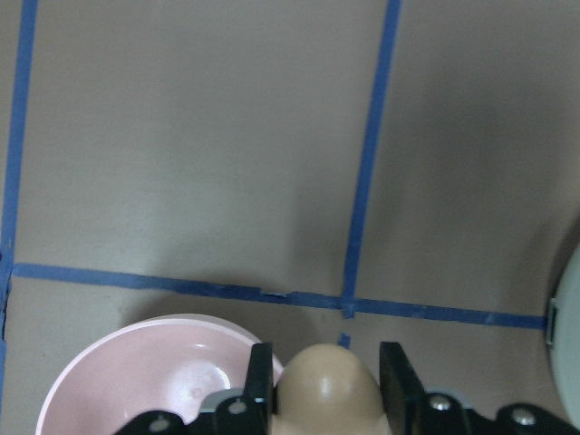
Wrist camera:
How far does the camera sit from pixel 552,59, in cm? 29.5 centimeters
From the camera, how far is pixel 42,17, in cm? 27.6 centimeters
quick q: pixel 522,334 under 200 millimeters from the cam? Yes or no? No
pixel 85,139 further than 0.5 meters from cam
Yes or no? No
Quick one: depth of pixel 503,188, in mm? 301 millimeters
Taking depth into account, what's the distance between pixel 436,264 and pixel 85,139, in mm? 259 millimeters
